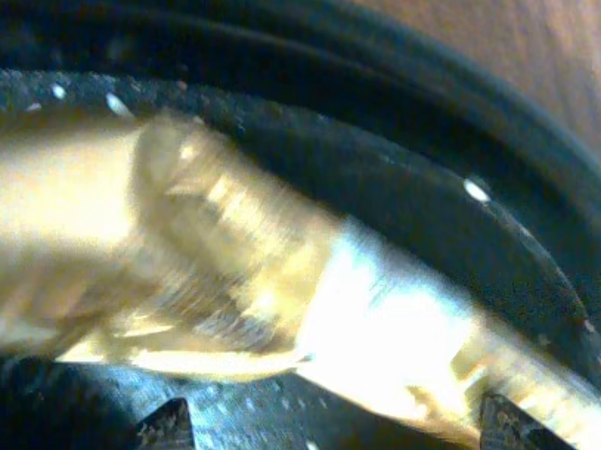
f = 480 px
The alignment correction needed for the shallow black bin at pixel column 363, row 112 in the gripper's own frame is 6 mm right and 55 mm up.
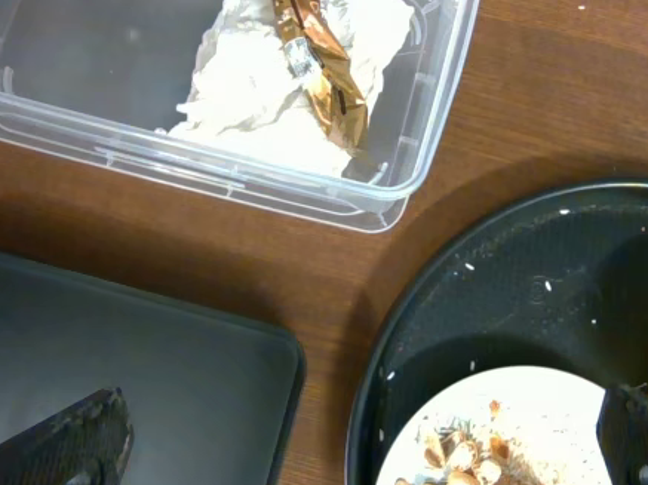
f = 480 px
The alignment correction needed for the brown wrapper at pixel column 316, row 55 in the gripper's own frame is 32 mm left and 45 mm up.
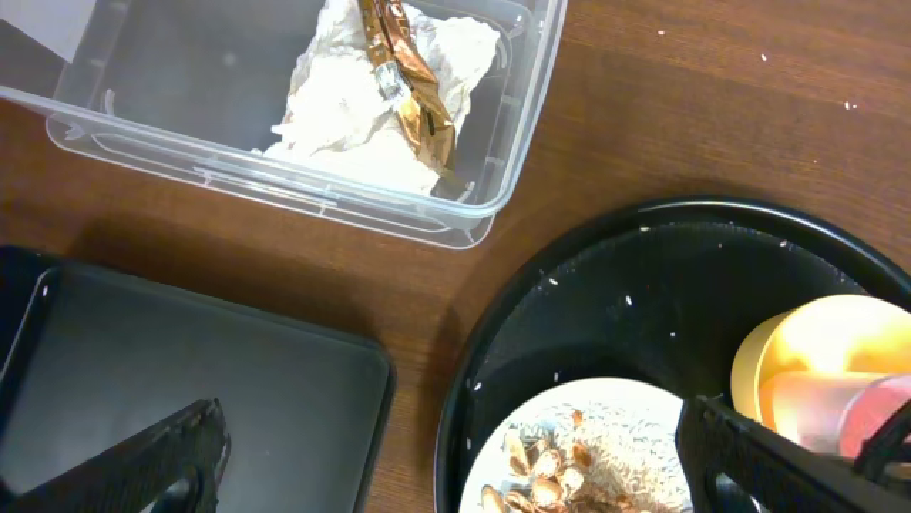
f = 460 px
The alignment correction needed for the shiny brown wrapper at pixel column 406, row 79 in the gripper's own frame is 32 mm left and 45 mm up.
